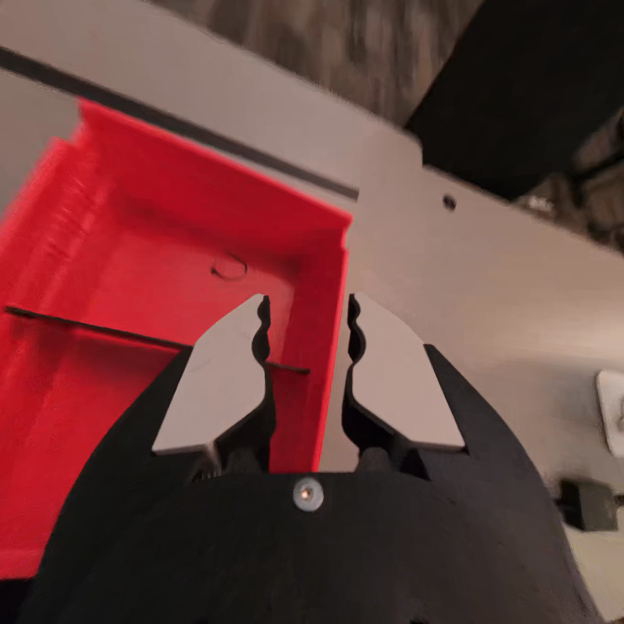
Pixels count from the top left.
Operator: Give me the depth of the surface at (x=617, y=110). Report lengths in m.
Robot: Approx. 0.57 m
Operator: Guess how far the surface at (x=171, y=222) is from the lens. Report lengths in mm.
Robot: Approx. 277 mm
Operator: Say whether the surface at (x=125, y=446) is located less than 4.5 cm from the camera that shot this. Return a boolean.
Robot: False
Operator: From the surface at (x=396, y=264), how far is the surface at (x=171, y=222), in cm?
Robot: Approx. 30 cm
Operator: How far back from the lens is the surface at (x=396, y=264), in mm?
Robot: Approx. 389 mm
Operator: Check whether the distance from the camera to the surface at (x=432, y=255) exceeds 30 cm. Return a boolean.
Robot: True
